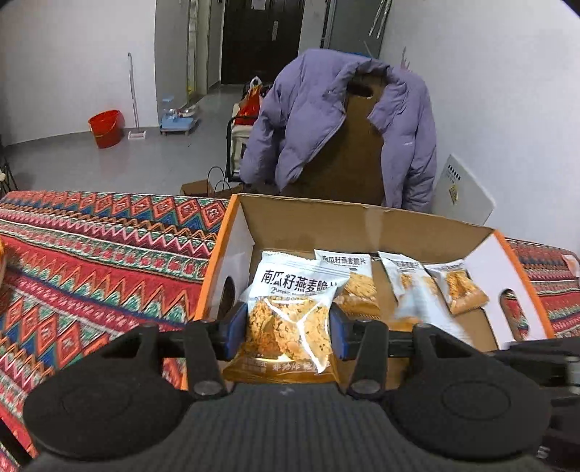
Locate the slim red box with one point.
No slim red box in view.
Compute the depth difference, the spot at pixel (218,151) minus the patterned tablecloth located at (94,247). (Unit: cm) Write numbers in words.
One hundred seventy-nine centimetres.
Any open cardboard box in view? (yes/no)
Yes.
